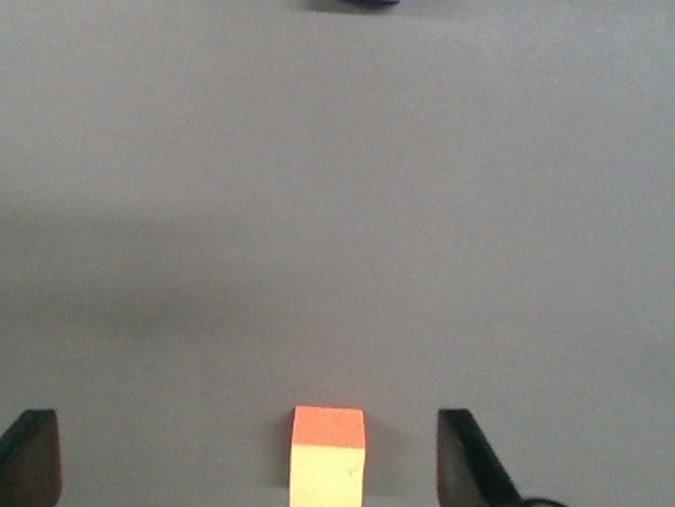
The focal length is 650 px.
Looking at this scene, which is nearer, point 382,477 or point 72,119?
point 72,119

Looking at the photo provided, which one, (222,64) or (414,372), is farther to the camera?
(414,372)

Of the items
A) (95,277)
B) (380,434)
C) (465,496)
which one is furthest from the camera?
(380,434)

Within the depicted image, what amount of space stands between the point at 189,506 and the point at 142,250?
256 mm

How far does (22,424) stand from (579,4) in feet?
1.619

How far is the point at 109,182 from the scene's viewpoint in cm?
53.2

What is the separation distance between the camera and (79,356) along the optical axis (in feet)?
1.899

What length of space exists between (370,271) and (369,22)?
0.670ft

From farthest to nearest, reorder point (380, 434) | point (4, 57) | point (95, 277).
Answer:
point (380, 434) → point (95, 277) → point (4, 57)

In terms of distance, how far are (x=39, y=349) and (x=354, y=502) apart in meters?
0.311

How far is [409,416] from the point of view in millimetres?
596

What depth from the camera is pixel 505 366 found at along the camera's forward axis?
583mm

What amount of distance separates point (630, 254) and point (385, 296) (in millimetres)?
203

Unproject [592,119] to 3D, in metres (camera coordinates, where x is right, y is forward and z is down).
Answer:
(0.201, 0.522, -0.107)

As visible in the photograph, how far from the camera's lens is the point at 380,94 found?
1.686 feet

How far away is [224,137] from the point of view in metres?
0.522

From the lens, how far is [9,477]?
0.403ft

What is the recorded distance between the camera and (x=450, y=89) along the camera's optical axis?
20.22 inches

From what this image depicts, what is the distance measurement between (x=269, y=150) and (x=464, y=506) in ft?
1.384

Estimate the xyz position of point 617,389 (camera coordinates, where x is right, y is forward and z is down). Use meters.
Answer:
(0.240, 0.590, 0.116)

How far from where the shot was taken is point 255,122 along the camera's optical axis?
1.702ft

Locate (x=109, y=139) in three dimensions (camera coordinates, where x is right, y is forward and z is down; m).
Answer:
(-0.192, 0.522, -0.096)

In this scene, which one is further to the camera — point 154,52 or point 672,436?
point 672,436
